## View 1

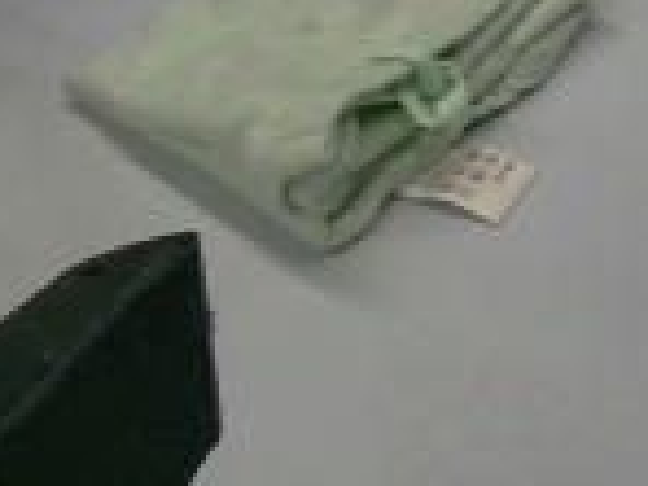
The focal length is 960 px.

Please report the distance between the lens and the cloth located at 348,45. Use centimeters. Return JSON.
{"result_cm": 23.7}
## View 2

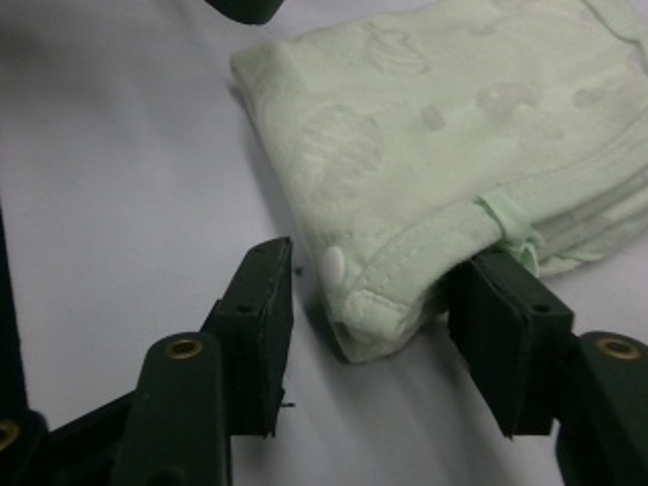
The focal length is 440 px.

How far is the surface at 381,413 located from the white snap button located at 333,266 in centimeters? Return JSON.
{"result_cm": 3.9}
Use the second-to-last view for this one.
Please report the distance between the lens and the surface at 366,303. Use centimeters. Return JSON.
{"result_cm": 19.8}
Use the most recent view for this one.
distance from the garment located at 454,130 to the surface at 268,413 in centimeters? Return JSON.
{"result_cm": 7.3}
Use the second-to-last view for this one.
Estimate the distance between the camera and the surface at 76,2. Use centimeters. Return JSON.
{"result_cm": 32.1}
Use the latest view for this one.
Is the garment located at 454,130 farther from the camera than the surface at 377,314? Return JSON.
{"result": true}
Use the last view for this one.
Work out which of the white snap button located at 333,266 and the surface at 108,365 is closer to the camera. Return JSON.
{"result": "white snap button located at 333,266"}
